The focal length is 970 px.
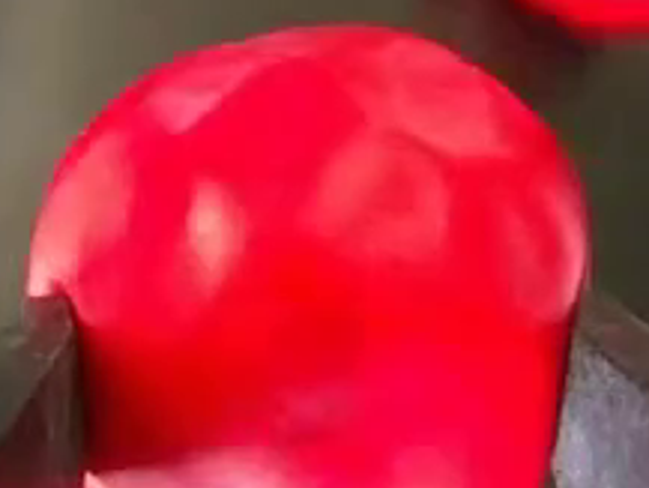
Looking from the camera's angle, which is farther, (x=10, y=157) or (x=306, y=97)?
(x=10, y=157)

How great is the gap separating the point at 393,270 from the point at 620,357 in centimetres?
2.2

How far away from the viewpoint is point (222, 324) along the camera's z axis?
0.088m

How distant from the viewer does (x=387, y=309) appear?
0.088 metres

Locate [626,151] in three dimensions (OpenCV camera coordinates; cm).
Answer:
(8.5, -2.7, 28.5)

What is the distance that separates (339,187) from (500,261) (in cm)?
1.7

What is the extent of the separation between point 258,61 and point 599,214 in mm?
196

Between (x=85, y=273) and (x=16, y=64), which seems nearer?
(x=85, y=273)

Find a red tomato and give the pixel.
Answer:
[312, 306]

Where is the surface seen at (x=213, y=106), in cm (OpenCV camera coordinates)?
(-1.1, -1.4, 9.5)

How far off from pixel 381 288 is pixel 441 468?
0.061 feet

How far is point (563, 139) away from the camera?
27.9 centimetres

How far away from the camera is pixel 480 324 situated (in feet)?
0.300

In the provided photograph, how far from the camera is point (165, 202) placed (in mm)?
91

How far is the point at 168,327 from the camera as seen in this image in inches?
3.51

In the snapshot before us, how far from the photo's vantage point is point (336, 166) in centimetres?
9.0

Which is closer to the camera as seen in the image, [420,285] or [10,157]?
[420,285]

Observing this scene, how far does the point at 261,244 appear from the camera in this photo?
88mm
